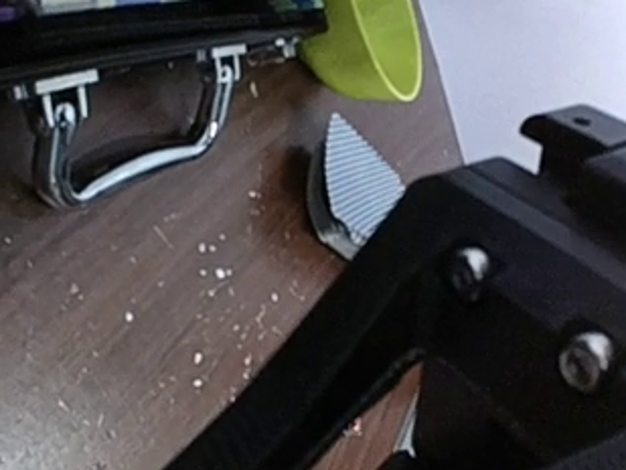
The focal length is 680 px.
Of the two, pixel (x=527, y=43) and pixel (x=523, y=422), which is closest to the camera? The nearer one is pixel (x=523, y=422).
Of the two, pixel (x=122, y=337) and pixel (x=219, y=434), which is closest to the camera? The nearer one is pixel (x=219, y=434).
Of the two, pixel (x=86, y=304) and pixel (x=276, y=100), which is closest to the camera? The nearer one is pixel (x=86, y=304).
Depth reading at pixel (x=15, y=132)? 19.7 centimeters, roughly.
